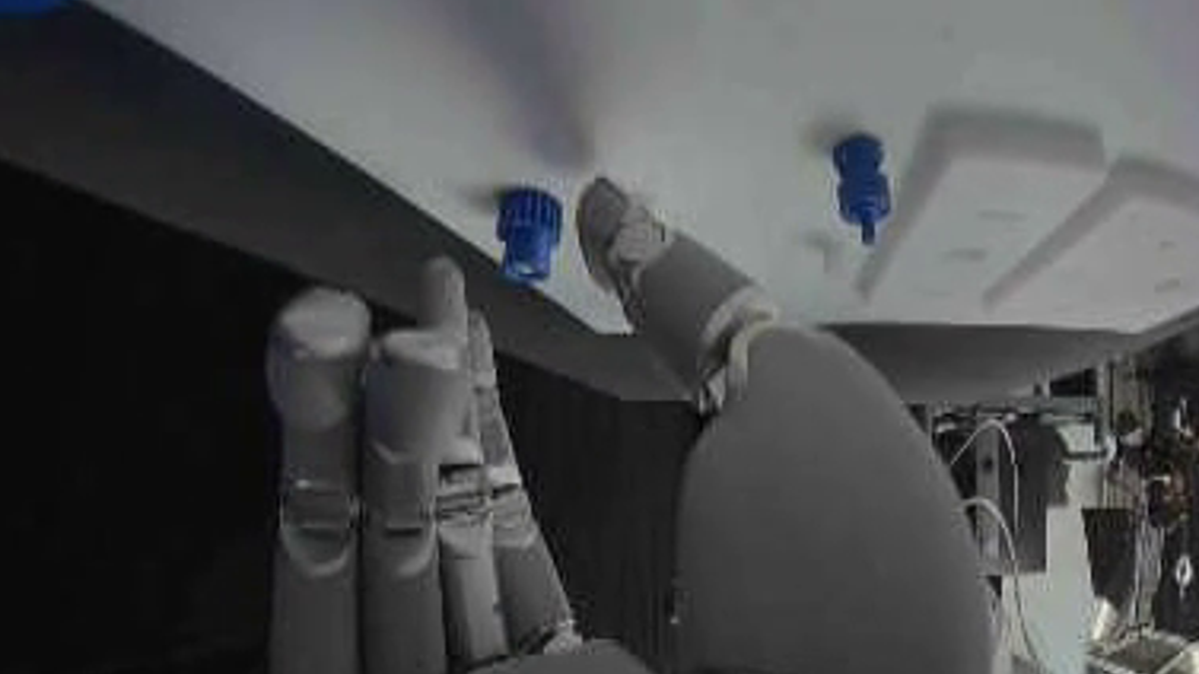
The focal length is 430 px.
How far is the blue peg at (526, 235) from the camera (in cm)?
14.1
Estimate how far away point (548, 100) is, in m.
0.10
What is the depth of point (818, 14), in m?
0.06
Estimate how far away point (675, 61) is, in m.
0.08
